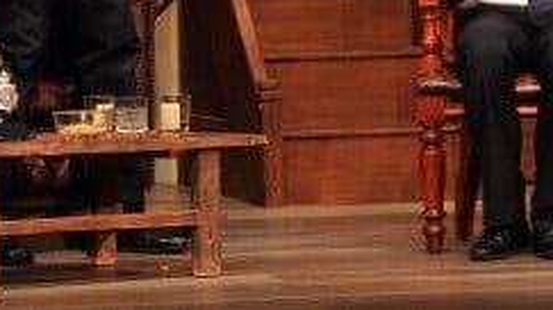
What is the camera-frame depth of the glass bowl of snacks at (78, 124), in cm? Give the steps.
Edges: (53, 124), (107, 122)
True span across the line of sight ≈ 11.6 cm
Span in the image = √((107 − 53)² + (124 − 122)²) = 54 px
Focal length ≈ 4340 px
Distance from the camera = focal length × true span / span in the image = 4340 × 11.6 / 54 = 932.3 cm
